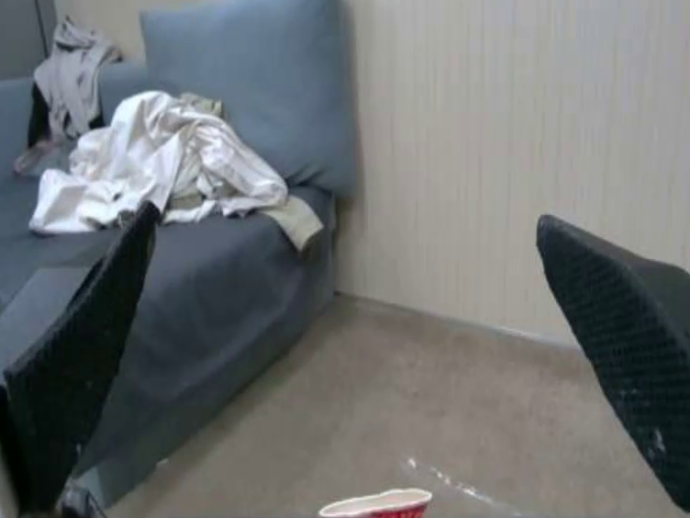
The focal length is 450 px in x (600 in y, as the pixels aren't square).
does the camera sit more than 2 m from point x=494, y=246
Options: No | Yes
No
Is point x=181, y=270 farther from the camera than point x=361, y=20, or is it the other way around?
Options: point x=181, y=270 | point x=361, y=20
point x=361, y=20
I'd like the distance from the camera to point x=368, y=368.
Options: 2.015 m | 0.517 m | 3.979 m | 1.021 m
1.021 m
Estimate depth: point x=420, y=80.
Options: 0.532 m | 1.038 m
1.038 m
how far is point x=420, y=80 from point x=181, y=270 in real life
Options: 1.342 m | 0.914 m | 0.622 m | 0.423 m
0.622 m
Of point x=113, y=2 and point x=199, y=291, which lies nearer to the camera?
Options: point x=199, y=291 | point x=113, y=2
point x=199, y=291
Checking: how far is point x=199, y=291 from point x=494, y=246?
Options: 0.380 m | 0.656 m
0.656 m
